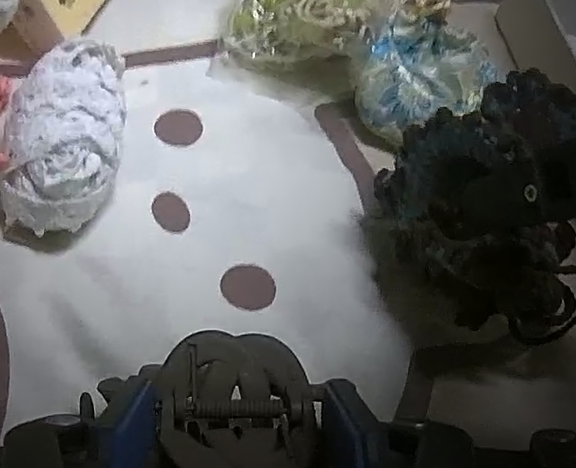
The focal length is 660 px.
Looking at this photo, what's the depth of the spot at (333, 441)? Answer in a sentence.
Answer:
From the viewpoint of this photo, the spot at (333, 441) is 12.7 centimeters away.
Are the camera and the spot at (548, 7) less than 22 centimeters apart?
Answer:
no
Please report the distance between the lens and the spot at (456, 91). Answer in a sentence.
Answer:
The picture puts the spot at (456, 91) at a depth of 30.5 centimeters.
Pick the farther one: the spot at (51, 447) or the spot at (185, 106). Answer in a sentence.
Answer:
Seen from the camera, of the spot at (51, 447) and the spot at (185, 106) the further one is the spot at (185, 106).
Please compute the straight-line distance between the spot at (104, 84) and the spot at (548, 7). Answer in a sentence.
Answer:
Going straight from the spot at (104, 84) to the spot at (548, 7) covers 24.8 centimeters.
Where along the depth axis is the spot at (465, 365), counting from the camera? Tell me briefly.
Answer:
The camera depth at the spot at (465, 365) is 25.1 centimeters.
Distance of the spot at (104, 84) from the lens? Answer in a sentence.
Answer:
From the viewpoint of this photo, the spot at (104, 84) is 24.7 centimeters away.
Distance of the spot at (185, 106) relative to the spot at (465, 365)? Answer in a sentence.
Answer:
In the real scene, the spot at (465, 365) and the spot at (185, 106) are separated by 16.4 centimeters, point to point.
